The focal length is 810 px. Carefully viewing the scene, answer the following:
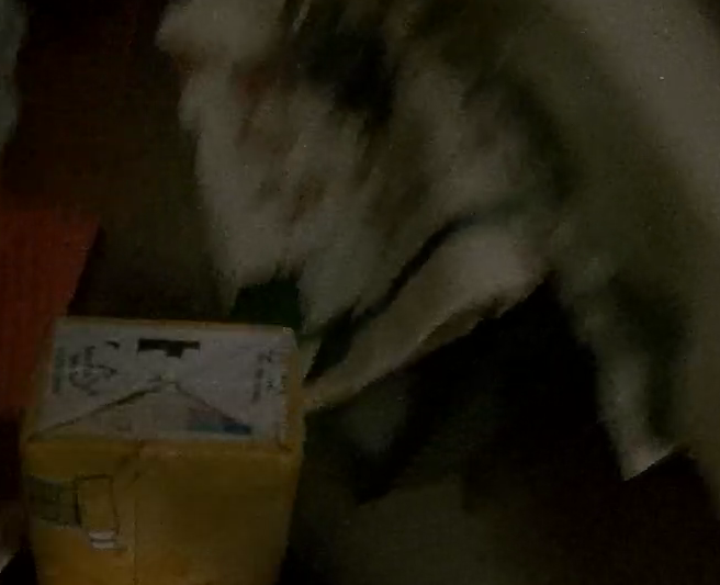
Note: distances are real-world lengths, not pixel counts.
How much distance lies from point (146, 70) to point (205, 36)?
0.028 metres

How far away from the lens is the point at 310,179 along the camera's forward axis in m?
0.302

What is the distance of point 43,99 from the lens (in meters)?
0.309

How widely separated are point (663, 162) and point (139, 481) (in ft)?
0.691

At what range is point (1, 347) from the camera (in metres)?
0.281

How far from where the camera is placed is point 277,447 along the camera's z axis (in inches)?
3.88

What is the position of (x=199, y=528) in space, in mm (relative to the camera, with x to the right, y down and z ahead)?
(-20, 30, 100)

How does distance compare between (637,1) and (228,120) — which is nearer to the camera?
(637,1)

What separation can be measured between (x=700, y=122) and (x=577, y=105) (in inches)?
1.87

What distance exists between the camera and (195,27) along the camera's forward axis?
316mm

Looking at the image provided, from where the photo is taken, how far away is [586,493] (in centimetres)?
29.9

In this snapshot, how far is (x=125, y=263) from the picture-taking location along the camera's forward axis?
295 millimetres

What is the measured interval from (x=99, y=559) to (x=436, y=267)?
17.5 centimetres

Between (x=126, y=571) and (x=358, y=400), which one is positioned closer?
(x=126, y=571)

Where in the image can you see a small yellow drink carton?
[156, 512]

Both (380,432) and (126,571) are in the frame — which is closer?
(126,571)

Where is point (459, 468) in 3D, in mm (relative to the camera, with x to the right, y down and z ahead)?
(38, 63, 296)

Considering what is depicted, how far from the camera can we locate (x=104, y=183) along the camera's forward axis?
0.992ft
